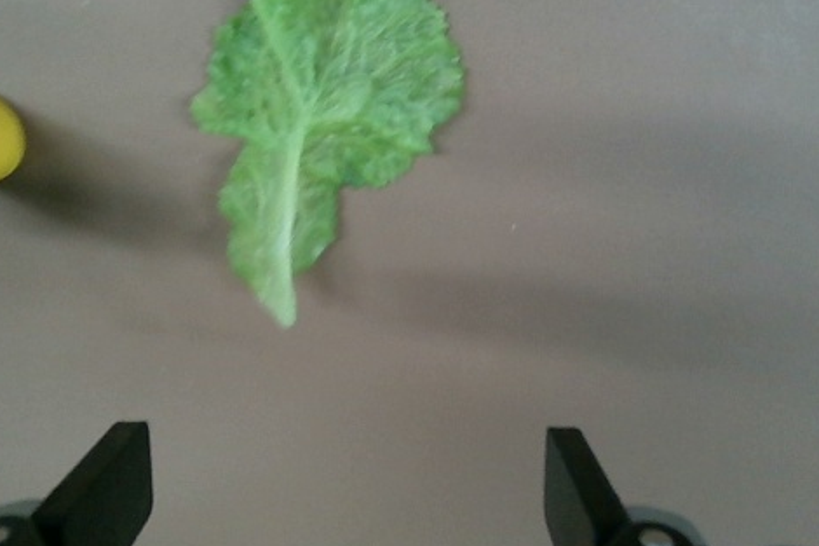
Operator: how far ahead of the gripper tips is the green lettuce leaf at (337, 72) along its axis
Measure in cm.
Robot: 16
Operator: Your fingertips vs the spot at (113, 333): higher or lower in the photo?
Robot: lower
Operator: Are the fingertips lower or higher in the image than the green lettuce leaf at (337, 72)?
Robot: lower
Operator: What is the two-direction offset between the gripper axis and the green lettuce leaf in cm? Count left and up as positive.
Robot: (2, 10)
